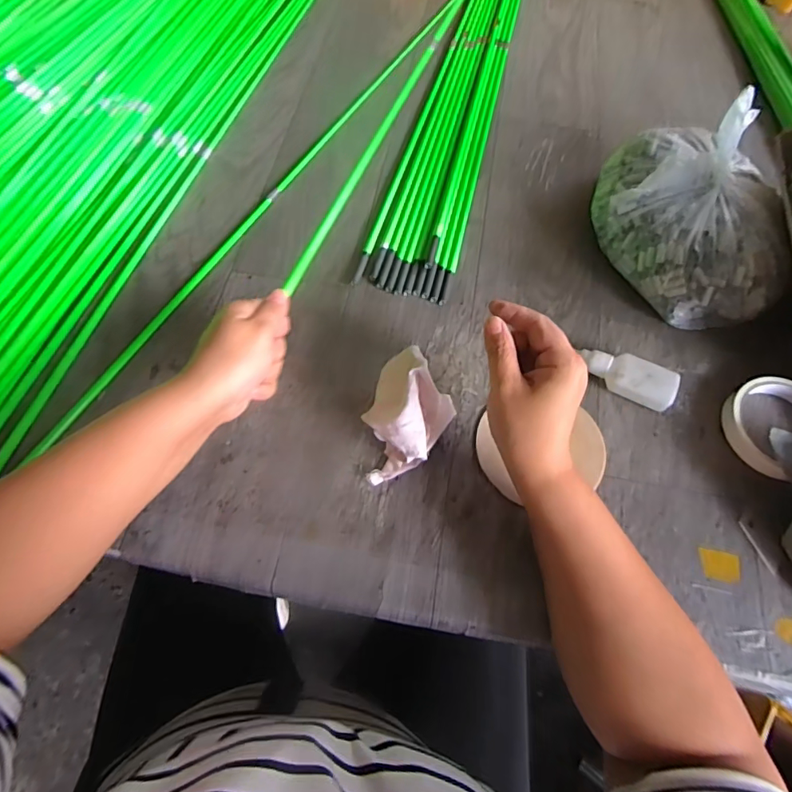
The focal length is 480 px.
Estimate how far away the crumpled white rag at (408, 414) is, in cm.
39.2
